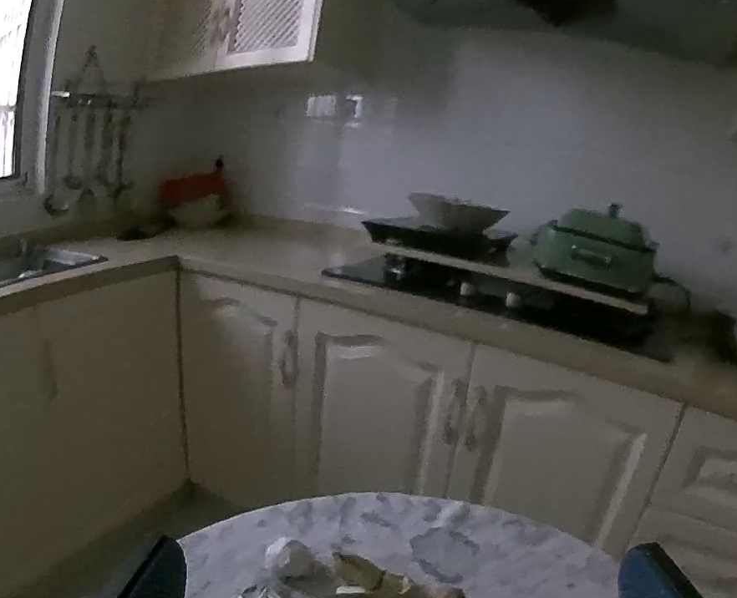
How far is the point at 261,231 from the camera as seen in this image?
1.84 m

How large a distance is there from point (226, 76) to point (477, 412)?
4.595ft

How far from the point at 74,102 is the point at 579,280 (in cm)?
168.0

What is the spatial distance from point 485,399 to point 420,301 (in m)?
0.24

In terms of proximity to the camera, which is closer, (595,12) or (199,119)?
(595,12)

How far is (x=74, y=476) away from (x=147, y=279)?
0.55 metres

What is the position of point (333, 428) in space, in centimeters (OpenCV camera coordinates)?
(-8.6, 31.4, 127.7)

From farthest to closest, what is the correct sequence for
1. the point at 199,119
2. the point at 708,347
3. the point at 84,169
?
1. the point at 199,119
2. the point at 84,169
3. the point at 708,347

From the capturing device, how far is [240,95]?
6.473 feet

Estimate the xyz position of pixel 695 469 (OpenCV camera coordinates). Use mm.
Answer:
(654, 317, 877)

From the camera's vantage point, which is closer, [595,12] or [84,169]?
[595,12]

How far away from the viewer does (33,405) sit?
1.05 meters

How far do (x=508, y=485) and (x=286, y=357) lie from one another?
61.5 cm

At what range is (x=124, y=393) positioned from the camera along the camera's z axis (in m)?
1.31

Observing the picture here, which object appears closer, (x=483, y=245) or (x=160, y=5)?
(x=483, y=245)

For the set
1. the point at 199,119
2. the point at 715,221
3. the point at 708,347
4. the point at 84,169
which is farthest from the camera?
the point at 199,119

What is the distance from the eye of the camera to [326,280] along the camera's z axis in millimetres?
1218

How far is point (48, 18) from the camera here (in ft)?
4.72

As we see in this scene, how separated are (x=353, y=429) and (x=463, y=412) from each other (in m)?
0.29

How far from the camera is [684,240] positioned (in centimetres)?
132.0

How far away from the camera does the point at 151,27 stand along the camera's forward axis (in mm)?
1748

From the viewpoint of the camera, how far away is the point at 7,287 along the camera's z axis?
98.9 cm

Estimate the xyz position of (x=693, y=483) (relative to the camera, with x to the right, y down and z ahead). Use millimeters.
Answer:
(657, 350, 882)
